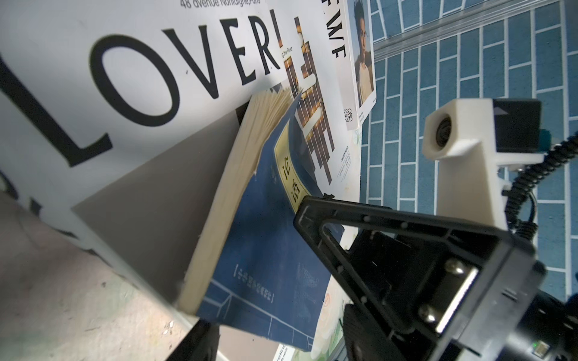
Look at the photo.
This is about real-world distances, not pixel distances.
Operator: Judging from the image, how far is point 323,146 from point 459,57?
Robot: About 526 mm, straight-line.
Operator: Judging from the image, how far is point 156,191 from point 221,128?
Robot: About 51 mm, straight-line.
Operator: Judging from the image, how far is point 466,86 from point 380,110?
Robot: About 192 mm, straight-line.
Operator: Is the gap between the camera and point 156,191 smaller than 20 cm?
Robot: yep
